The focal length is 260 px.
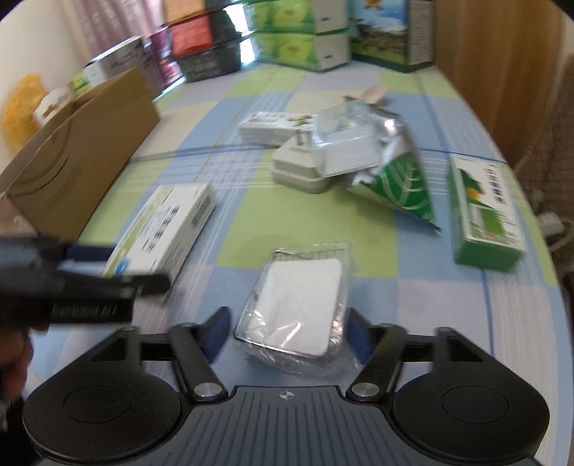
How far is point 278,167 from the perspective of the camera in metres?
0.255

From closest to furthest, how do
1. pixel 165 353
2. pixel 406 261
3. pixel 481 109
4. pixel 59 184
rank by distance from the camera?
pixel 165 353
pixel 406 261
pixel 59 184
pixel 481 109

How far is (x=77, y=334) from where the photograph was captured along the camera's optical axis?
0.647 ft

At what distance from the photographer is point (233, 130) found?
354 mm

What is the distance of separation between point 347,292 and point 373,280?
0.245 ft

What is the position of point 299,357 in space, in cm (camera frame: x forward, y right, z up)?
(11.1, 0.6, -4.7)

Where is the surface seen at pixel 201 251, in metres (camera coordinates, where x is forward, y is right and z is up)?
(0.232, -0.075, -0.002)

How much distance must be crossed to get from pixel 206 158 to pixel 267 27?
0.395 meters

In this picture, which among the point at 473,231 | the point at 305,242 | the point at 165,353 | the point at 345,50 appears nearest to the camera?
the point at 165,353

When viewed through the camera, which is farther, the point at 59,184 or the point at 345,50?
the point at 345,50

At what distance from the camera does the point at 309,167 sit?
0.766 ft

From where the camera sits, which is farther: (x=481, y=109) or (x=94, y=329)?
(x=481, y=109)

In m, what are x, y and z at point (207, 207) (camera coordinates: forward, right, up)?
(0.246, -0.074, 0.040)

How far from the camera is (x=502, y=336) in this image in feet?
0.459

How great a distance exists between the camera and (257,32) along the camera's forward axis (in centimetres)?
48.3

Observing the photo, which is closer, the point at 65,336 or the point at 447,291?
the point at 447,291

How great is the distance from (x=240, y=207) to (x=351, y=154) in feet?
0.380

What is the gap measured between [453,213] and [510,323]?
107mm

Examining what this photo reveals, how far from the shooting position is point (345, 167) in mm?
207

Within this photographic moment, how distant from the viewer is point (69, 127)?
0.783 feet

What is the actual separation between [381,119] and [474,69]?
22.41 inches

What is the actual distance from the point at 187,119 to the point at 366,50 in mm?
392

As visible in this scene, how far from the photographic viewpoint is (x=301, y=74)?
45.6 centimetres
